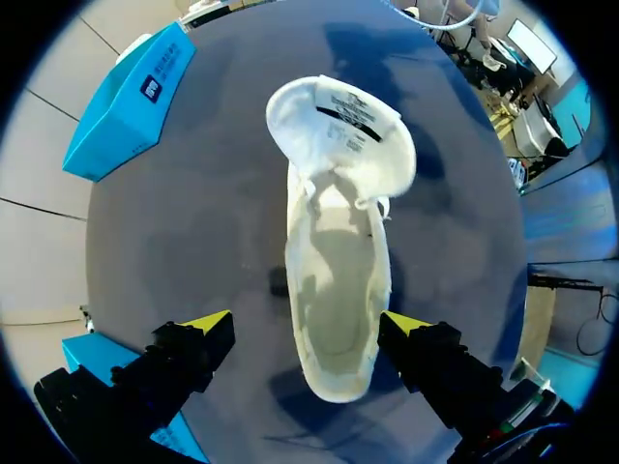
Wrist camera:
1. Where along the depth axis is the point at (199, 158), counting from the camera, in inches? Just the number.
11
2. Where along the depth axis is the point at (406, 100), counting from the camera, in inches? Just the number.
10
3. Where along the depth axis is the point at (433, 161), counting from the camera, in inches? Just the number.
9
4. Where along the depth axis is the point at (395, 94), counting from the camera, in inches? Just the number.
10
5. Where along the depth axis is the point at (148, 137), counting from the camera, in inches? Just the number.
10
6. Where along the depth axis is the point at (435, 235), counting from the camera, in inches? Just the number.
9
